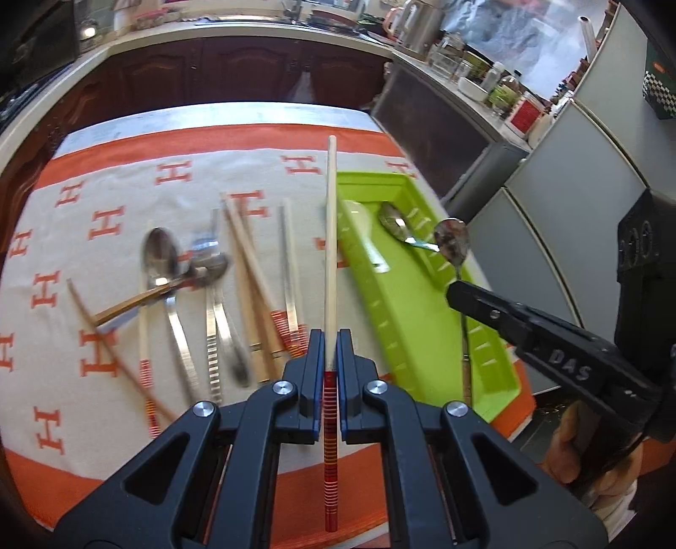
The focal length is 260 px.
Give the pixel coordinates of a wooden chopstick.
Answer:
(331, 236)

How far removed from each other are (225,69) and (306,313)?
910mm

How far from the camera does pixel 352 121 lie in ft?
1.528

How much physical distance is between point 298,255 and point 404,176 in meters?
0.174

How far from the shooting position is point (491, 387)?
0.221 metres

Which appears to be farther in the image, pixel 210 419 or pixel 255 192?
pixel 255 192

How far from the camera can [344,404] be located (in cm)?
7.4

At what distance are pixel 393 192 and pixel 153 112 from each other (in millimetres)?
457

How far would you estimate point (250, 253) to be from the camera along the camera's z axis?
244mm

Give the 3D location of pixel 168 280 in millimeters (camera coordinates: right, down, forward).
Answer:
(-143, 13, 197)

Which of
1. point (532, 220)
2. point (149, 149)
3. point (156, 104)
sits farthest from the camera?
point (156, 104)

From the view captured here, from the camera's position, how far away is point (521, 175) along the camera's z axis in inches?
19.99

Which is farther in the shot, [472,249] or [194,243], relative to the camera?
[472,249]

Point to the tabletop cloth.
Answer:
(105, 202)

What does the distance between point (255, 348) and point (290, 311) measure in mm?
47

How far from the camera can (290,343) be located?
0.207m

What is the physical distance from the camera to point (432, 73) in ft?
2.243

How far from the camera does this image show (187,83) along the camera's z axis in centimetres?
63.7

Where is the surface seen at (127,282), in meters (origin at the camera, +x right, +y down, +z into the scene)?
(-0.193, 0.016, 0.191)
